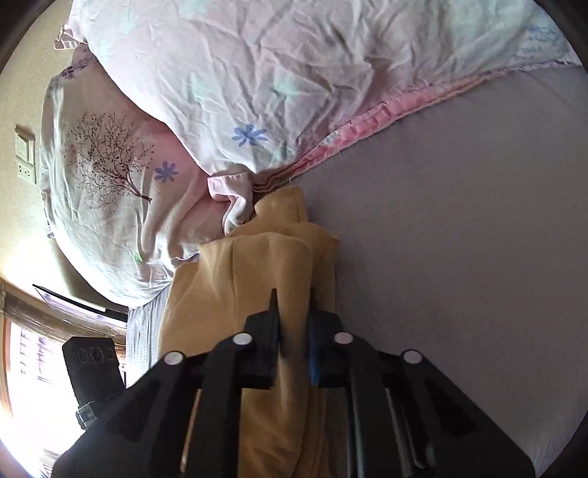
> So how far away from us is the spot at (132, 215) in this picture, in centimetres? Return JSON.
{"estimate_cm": 22.0}
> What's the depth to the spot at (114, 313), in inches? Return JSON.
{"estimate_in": 30.1}
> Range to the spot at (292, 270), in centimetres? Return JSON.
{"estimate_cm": 11.1}
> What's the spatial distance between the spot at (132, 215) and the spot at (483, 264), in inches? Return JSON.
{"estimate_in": 12.6}
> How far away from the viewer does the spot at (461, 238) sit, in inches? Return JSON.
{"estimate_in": 3.8}
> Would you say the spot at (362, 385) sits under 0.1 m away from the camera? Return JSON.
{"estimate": true}
